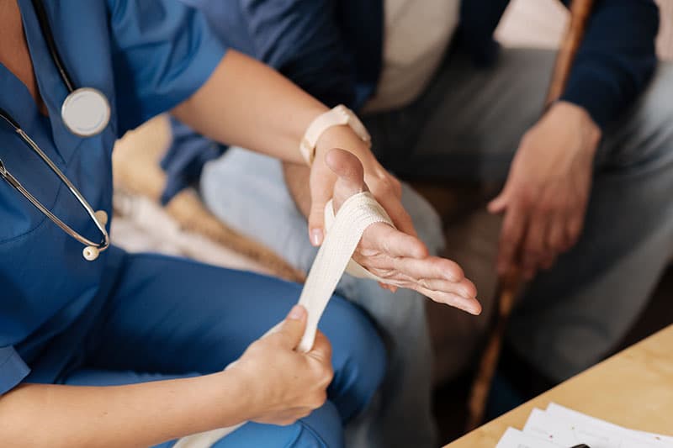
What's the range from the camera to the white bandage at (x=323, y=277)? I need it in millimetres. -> roughly 963 mm
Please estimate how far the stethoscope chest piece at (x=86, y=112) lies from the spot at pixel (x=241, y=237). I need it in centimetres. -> roughly 47.6 cm
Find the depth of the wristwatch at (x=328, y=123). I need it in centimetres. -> roughly 108.1 cm
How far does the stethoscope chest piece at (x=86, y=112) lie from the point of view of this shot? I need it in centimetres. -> roughly 97.4 cm
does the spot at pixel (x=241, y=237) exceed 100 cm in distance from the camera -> yep
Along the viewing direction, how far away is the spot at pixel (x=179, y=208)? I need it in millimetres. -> roughly 1511 mm
